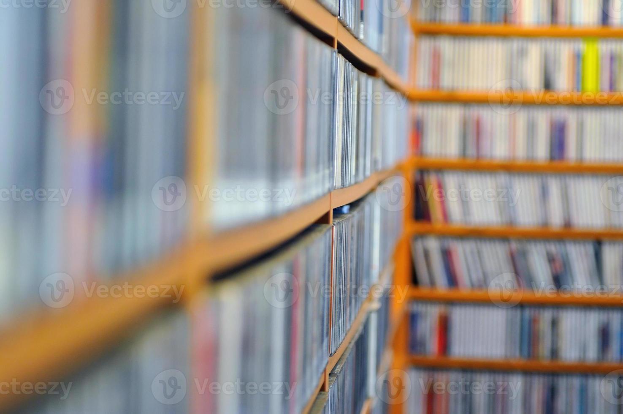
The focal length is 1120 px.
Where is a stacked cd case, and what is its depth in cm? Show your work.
Position in the image: (268, 118)
Opposite edges: (261, 219), (274, 9)
Apparent size = √((274 − 261)² + (219 − 9)²) = 210 px
True size ≈ 12.7 cm
Distance from the camera = focal length × true size / apparent size = 1120 × 12.7 / 210 = 67.7 cm
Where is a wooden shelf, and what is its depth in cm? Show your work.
Position in the image: (256, 238)
Opposite edges: (193, 261), (330, 206)
Apparent size = √((330 − 193)² + (261 − 206)²) = 148 px
True size ≈ 8.5 cm
Distance from the camera = focal length × true size / apparent size = 1120 × 8.5 / 148 = 64.3 cm
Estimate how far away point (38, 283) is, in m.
0.459
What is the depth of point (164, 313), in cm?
55.3
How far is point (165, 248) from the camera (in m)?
0.529
